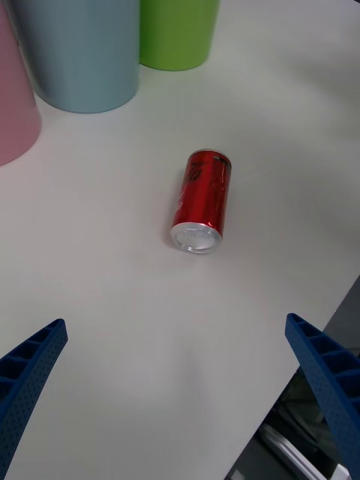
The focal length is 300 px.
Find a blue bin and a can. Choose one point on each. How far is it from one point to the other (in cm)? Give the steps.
Blue bin: pixel (70, 55), depth ~ 32.9 cm
Can: pixel (199, 219), depth ~ 27.2 cm
Difference across the image ~ 23.5 cm
Depth difference = 32.9 - 27.2 = 5.7 cm
Total distance = sqrt(difference across the image**2 + depth difference**2) = sqrt(23.5**2 + 5.7**2) = 24.2 cm
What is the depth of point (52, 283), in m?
0.28
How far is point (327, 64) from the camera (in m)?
0.53
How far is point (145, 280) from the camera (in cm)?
29.3
